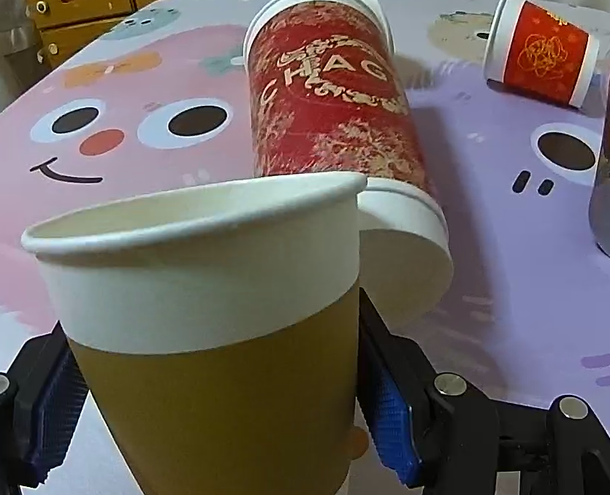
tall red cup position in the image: 331,105
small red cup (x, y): 543,58
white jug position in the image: white jug not visible
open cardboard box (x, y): no open cardboard box visible
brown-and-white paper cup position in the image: 218,357
